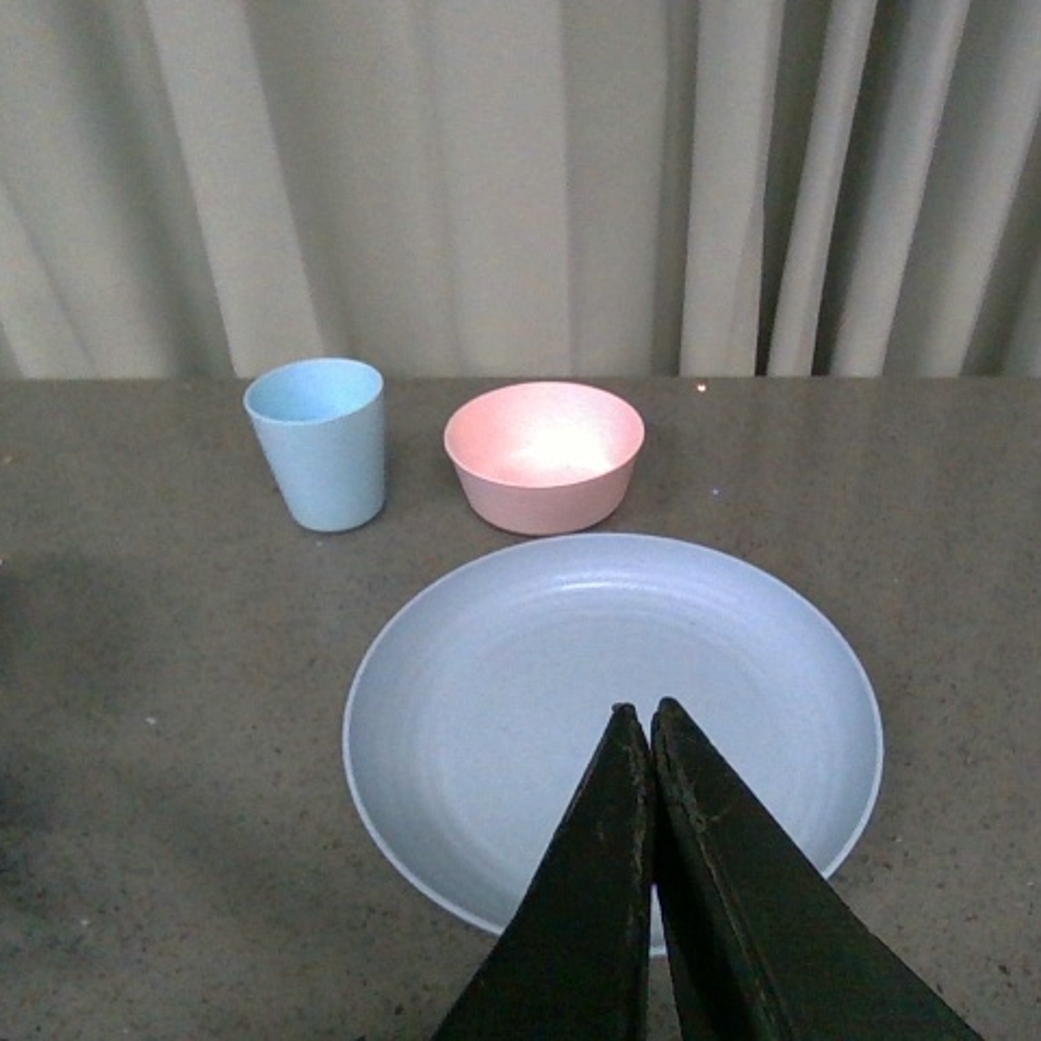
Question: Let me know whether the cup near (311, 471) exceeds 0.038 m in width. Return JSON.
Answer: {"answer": true}

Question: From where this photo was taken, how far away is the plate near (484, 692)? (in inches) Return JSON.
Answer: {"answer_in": 15.9}

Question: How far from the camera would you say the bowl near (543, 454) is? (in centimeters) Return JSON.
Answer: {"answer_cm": 56.5}

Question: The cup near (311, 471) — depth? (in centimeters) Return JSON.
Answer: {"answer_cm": 47.8}

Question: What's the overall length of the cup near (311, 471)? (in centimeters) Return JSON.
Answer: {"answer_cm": 10.1}

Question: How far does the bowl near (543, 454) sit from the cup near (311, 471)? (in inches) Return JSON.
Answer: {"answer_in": 6.0}

